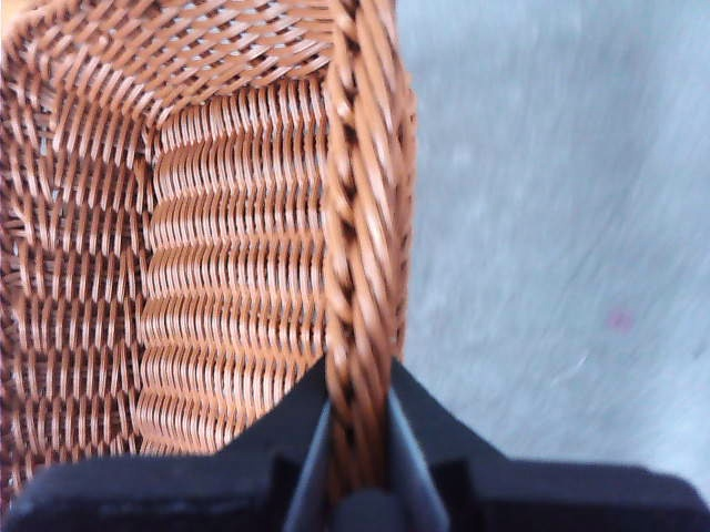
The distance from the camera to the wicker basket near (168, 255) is 0.22m.
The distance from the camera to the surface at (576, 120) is 0.28m.
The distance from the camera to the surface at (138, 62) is 0.20m.
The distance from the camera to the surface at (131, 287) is 0.23m.
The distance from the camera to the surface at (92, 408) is 0.21m.
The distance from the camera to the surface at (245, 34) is 0.18m.
